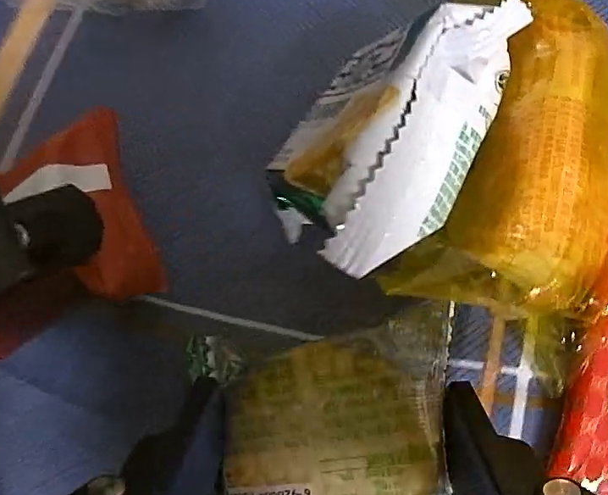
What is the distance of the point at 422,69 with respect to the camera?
9.4cm

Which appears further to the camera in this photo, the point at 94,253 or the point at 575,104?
the point at 94,253

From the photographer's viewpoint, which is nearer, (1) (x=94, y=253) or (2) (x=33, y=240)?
(2) (x=33, y=240)

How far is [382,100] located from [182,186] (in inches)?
3.52

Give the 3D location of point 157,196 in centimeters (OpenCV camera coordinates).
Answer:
(-4.8, -1.7, 16.7)

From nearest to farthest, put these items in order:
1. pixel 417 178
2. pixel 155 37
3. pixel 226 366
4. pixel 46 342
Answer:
pixel 417 178, pixel 226 366, pixel 46 342, pixel 155 37

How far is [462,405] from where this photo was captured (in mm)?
97

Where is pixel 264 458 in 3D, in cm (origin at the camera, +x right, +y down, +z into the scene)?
(-0.9, 4.5, 10.6)

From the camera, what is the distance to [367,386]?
103mm

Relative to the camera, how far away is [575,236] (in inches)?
3.86

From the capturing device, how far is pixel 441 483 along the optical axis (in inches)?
3.79

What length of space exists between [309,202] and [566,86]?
0.212 feet

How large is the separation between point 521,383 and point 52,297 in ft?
0.420

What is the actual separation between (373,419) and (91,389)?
0.331ft

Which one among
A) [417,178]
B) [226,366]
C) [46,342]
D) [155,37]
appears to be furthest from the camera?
[155,37]

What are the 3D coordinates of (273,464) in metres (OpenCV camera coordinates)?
(-0.007, 0.046, 0.104)

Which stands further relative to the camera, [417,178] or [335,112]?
[335,112]

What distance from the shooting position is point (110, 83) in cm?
18.6

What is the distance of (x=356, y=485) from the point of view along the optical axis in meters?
0.098

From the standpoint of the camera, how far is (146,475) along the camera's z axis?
3.23 inches

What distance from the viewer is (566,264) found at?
99 mm

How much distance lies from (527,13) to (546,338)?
0.085 meters

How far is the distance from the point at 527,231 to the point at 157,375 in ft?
0.371
